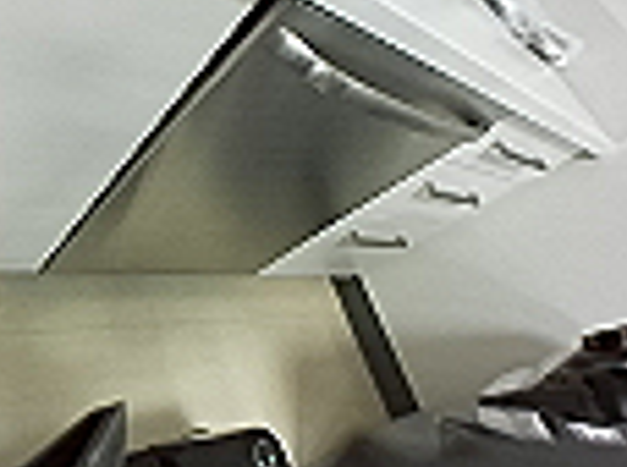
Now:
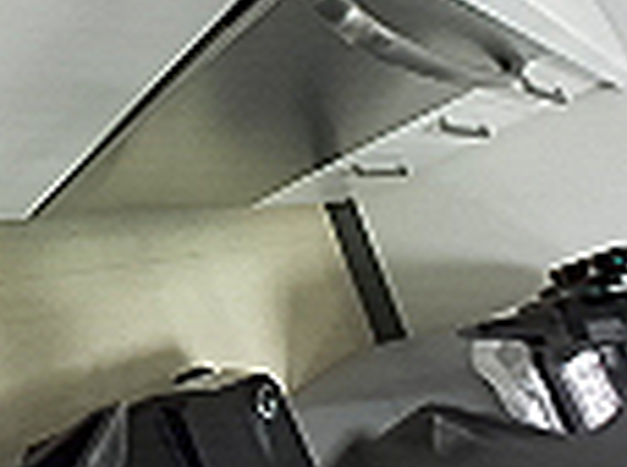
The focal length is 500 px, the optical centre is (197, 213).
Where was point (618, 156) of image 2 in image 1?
[610, 221]
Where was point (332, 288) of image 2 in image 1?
[342, 364]
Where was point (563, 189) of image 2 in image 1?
[562, 256]
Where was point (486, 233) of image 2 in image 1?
[492, 303]
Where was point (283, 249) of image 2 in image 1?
[289, 322]
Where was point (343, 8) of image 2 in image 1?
[309, 57]
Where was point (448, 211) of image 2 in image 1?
[452, 282]
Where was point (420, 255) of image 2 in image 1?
[429, 328]
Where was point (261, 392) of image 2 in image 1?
[255, 448]
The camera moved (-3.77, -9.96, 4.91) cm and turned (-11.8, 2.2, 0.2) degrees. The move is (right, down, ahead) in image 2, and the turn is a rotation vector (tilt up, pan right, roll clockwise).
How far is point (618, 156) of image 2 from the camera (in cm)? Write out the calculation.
Match in image 1: (610, 221)
Lens distortion: small
Without the rotation = (610, 221) rotated by (11.8, -2.2, -0.2) degrees = (586, 117)
Shift in y = 117 - 156 = -39 px
Pixels from centre = 117 - 213 = -96 px
Depth = (focal length * move down - pixels from centre * move ahead) / shift = (500 * (-9.96) - (-96) * 4.91) / (-39) = (-4980 - (-471.36)) / (-39) = -4508.64 / (-39) = 115.6 cm
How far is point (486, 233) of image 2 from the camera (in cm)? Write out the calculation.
Match in image 1: (492, 303)
Lens distortion: small
Without the rotation = (492, 303) rotated by (11.8, -2.2, -0.2) degrees = (463, 197)
Shift in y = 197 - 233 = -36 px
Pixels from centre = 197 - 213 = -16 px
Depth = (focal length * move down - pixels from centre * move ahead) / shift = (500 * (-9.96) - (-16) * 4.91) / (-36) = (-4980 - (-78.56)) / (-36) = -4901.44 / (-36) = 136.2 cm
